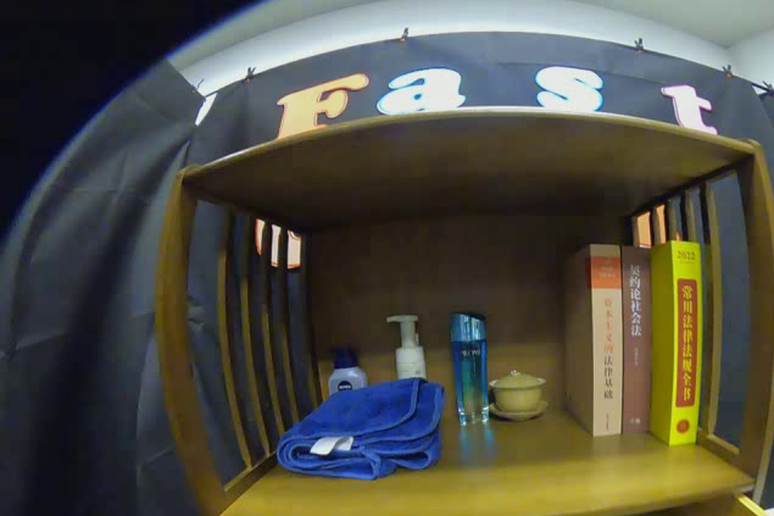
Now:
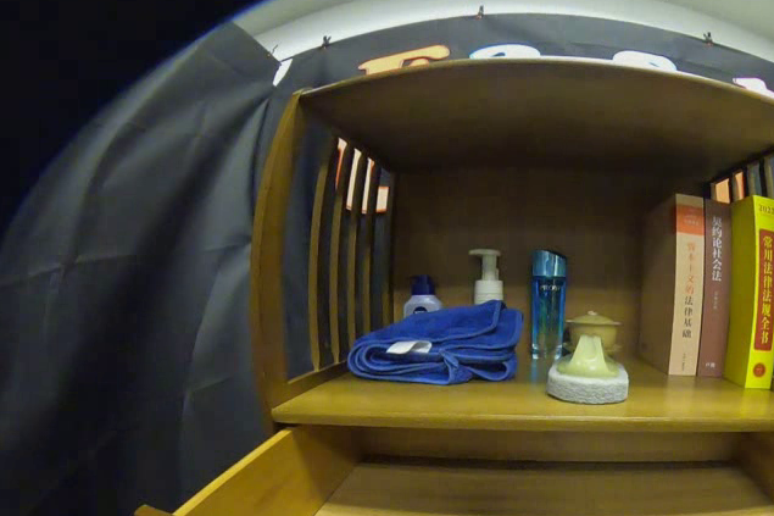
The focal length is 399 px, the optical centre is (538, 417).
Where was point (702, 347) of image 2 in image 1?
[625, 405]
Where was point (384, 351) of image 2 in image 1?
[308, 450]
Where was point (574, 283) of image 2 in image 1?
[495, 342]
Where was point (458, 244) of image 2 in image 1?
[376, 307]
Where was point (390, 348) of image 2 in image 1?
[314, 447]
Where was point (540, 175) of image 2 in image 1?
[452, 226]
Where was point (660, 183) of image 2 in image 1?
[577, 222]
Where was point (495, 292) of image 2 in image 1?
[416, 360]
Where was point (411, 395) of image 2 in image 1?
[340, 497]
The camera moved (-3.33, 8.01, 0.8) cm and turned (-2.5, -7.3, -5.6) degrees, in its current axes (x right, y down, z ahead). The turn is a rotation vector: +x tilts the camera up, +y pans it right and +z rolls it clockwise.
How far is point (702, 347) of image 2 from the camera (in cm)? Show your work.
Same point in image 1: (625, 405)
Lens distortion: too large to triangulate
Estimated depth ≈ 49.4 cm
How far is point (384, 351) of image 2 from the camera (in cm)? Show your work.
Same point in image 1: (308, 450)
Lens distortion: too large to triangulate
Estimated depth ≈ 40.9 cm
